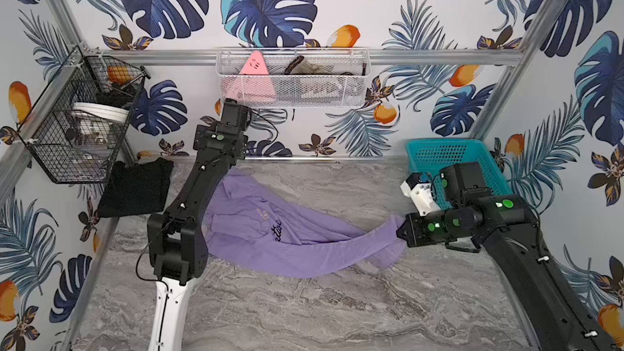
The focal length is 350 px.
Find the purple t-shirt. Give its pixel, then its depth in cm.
(257, 226), 105.1 cm
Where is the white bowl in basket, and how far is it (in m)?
(107, 114), 0.814 m
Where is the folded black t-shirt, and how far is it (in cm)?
(146, 182), 113.9 cm
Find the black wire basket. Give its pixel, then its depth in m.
(74, 133), 0.945 m
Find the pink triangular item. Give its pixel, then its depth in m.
(254, 82), 0.883 m
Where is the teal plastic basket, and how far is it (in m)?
(430, 157), 1.187 m
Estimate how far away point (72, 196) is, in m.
0.95
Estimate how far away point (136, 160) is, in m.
1.26
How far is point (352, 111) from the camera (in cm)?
113.1
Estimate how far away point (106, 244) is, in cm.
106.9
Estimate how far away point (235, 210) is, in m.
1.10
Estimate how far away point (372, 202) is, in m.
1.13
